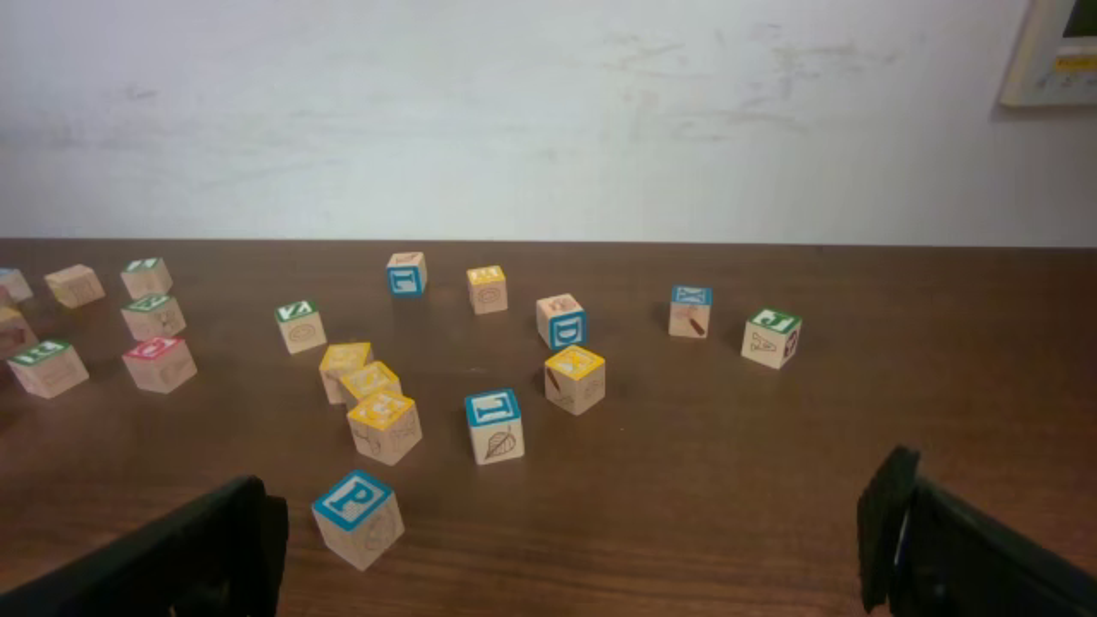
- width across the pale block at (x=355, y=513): 0.041 m
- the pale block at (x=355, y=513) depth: 0.270 m
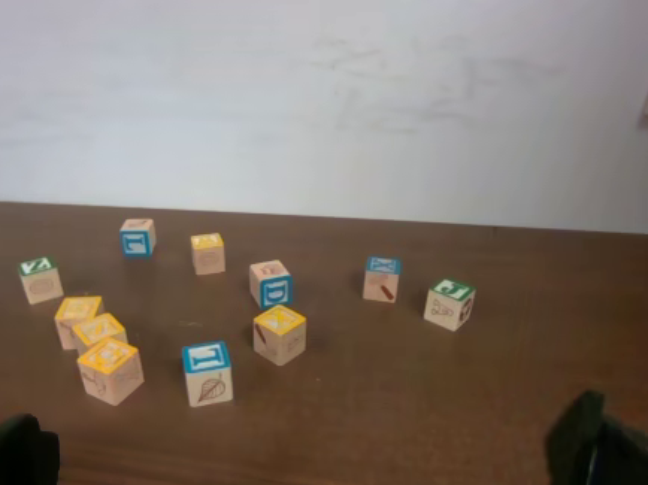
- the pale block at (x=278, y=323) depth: 0.366 m
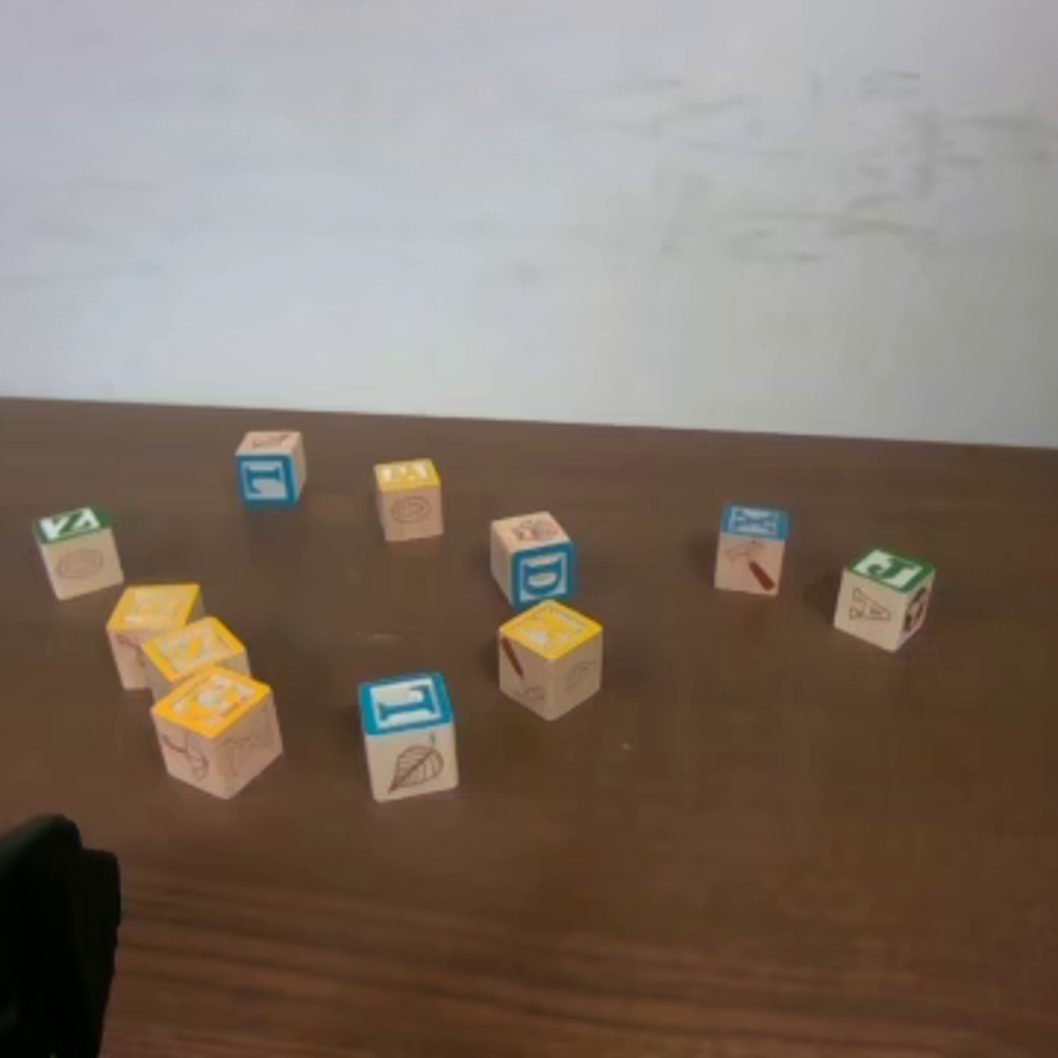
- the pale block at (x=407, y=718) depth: 0.325 m
